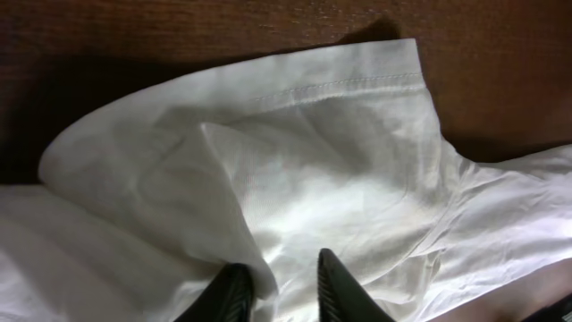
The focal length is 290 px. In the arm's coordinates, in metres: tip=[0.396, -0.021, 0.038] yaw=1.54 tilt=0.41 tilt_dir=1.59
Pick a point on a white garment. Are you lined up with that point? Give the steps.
White garment: at (277, 156)
Where the gripper would land: (263, 227)
Error right in the image: about 0.008 m
Error up in the image: about 0.025 m
Image right, in the arm's axes = (cos(yaw), sin(yaw)) = (cos(1.54), sin(1.54)) = (0.031, 1.000)
Image up, in the arm's axes = (-sin(yaw), cos(yaw)) = (-1.000, 0.031)
Move = error right * image right + error up * image up = 0.008 * (0.031, 1.000) + 0.025 * (-1.000, 0.031) = (-0.025, 0.009) m
Goal = tip + move = (0.396, -0.021) + (-0.025, 0.009) = (0.371, -0.012) m
Distance to move = sqrt((-0.025)^2 + 0.009^2) = 0.027 m
Lined up (within 0.02 m)? 0.027 >= 0.02, so no
